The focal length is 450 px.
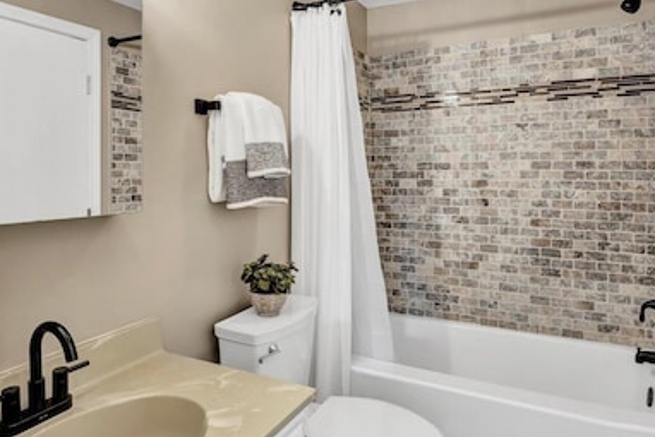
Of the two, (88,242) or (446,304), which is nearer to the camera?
(88,242)

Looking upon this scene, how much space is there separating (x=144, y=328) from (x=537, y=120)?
7.44ft

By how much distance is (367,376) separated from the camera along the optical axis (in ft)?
7.12

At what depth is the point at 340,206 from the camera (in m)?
2.15

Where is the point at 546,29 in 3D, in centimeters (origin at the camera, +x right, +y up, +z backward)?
(128, 110, -244)

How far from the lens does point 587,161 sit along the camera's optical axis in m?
2.42

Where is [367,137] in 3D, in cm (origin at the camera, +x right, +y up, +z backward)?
(29, 57, -304)

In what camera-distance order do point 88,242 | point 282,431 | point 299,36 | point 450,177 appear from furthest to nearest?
point 450,177 > point 299,36 > point 88,242 > point 282,431

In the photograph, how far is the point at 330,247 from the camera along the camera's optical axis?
217 cm

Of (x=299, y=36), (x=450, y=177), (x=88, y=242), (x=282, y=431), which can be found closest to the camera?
(x=282, y=431)

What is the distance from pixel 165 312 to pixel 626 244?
2312 millimetres

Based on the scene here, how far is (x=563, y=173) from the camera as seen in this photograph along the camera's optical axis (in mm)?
2476

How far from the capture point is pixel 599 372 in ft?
7.80

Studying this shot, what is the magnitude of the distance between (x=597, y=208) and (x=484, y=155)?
2.25 ft

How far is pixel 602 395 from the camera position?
2372 mm

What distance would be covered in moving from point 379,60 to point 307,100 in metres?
1.03

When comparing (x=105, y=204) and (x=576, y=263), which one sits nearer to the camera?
(x=105, y=204)

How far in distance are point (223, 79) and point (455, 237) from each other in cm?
173

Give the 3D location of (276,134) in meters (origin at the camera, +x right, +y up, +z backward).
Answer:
(-0.21, 0.36, -1.86)

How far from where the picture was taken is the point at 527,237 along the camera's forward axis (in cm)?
261

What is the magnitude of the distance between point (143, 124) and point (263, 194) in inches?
21.3

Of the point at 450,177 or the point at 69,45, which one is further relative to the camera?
the point at 450,177

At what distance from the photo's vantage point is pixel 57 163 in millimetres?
1239
